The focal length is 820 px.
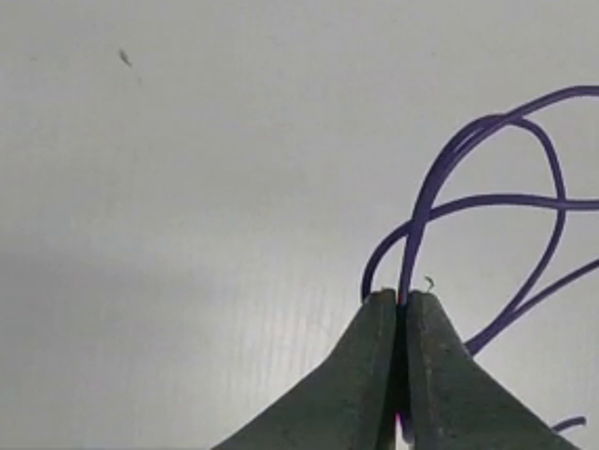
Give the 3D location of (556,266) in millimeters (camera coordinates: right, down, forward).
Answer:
(119, 20, 373)

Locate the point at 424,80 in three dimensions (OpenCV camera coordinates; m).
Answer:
(0.054, -0.066, 0.369)

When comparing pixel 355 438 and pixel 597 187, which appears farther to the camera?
pixel 597 187

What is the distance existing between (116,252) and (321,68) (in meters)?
0.118

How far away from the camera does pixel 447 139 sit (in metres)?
0.368

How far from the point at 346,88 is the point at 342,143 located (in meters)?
0.025

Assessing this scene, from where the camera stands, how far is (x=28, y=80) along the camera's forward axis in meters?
0.335

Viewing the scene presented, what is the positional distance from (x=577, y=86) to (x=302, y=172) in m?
0.145

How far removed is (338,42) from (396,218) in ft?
0.272

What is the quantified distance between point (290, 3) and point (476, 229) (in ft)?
0.432

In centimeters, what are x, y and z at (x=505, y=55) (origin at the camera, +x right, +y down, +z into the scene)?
(9.6, -8.1, 37.9)

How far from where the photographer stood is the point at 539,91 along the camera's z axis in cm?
38.0

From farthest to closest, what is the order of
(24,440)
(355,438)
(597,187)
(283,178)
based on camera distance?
(597,187) > (283,178) > (24,440) > (355,438)

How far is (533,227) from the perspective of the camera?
37.3 cm

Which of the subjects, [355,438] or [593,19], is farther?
[593,19]

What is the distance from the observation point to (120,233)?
336 millimetres

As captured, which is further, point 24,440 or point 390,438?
point 24,440

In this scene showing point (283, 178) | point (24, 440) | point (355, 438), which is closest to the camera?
point (355, 438)

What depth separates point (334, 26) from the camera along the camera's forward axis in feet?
1.190

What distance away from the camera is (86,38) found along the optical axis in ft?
1.120

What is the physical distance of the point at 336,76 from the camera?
36.1 centimetres

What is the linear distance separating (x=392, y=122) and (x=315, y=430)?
291 mm

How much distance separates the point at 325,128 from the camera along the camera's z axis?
357 mm
